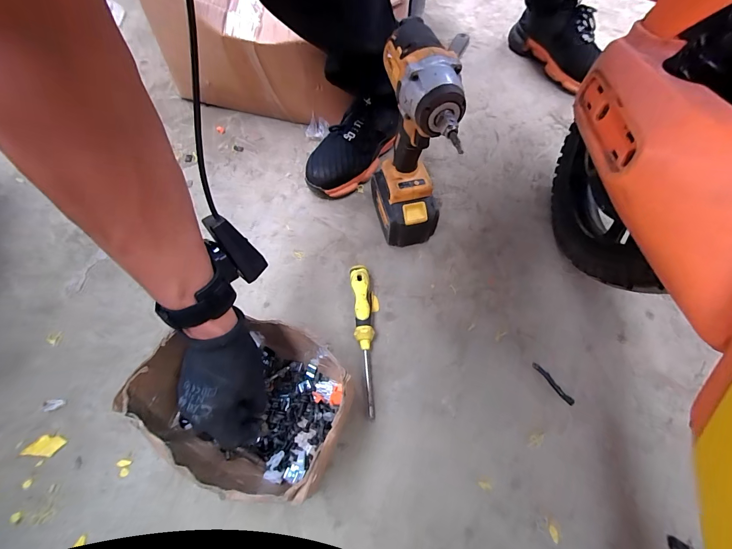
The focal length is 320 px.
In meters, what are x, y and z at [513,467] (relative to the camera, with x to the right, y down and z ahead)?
(0.169, 0.221, 0.365)

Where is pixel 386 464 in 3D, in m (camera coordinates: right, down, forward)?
(0.024, 0.219, 0.368)

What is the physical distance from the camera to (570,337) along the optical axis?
437mm

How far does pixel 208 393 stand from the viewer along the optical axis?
0.973ft

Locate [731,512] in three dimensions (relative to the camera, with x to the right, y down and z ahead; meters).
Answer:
(0.187, 0.121, 0.163)

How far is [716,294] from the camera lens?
21.2 cm

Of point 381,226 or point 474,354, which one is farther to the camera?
point 381,226

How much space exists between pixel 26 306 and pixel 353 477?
0.52m

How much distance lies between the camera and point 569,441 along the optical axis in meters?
0.38

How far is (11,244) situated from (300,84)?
0.54 meters

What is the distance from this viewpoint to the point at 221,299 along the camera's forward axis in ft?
0.92

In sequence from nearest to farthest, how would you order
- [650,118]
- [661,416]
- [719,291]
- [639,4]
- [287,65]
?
[719,291] → [650,118] → [661,416] → [287,65] → [639,4]

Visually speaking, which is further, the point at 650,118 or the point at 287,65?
the point at 287,65

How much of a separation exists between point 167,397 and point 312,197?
36.4 centimetres

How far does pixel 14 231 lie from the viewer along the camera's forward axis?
52.8 cm

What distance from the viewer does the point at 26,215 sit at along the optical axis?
0.55 metres

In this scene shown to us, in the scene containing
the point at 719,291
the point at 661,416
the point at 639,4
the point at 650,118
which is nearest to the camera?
the point at 719,291

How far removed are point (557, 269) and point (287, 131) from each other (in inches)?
21.97

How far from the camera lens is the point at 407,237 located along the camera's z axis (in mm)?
490

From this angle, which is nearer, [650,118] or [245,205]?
[650,118]

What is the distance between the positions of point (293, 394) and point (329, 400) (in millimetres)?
47

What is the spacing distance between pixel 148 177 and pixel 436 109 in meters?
0.24

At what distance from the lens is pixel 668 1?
29.5cm
